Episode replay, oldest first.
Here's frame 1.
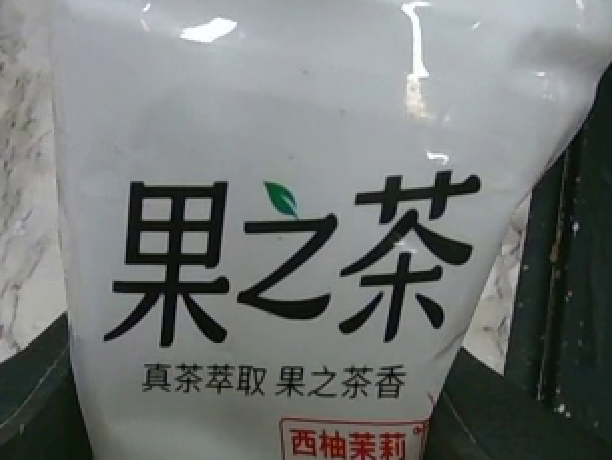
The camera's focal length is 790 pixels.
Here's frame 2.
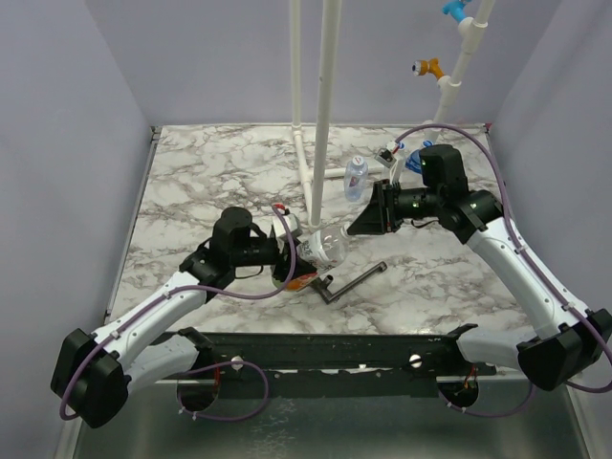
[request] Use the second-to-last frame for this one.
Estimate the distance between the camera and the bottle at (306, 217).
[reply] 8.4 cm.
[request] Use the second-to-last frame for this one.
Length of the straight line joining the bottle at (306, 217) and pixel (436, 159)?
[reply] 1.5 cm.
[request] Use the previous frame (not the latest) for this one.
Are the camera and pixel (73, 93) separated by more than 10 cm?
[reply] No.
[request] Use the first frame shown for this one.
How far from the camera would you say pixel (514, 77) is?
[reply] 8.3 cm.
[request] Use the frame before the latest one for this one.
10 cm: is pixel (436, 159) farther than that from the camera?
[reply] No.
